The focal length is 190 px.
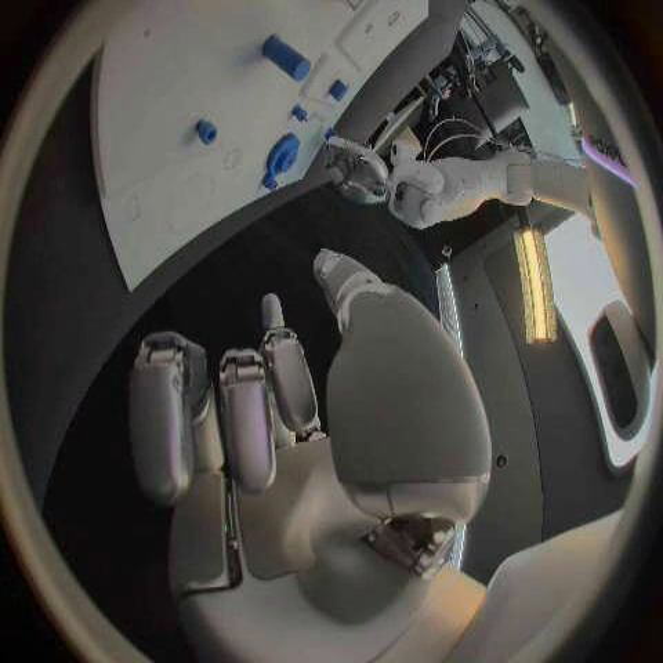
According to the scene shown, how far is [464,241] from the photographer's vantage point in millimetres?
2103

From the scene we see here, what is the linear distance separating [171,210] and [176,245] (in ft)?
0.172

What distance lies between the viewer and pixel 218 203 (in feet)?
0.672

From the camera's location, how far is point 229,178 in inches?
7.39

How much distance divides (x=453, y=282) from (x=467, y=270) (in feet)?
0.760

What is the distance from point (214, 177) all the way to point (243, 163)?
4.6 centimetres

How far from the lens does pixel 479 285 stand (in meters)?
1.670

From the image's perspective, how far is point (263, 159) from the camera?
21.6cm

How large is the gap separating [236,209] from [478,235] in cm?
299.6

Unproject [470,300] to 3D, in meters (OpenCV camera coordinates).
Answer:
(1.611, -0.273, 1.710)

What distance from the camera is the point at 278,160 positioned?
234 millimetres

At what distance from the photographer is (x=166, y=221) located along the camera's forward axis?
13.8 cm

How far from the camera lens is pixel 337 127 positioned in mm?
311

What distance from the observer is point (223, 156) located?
0.149m

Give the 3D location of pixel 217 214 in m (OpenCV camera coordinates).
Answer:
(-0.154, -0.132, 0.220)

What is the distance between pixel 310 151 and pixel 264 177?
0.126m

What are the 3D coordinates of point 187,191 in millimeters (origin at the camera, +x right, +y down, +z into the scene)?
(-141, -114, 139)

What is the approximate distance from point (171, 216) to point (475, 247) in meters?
2.981
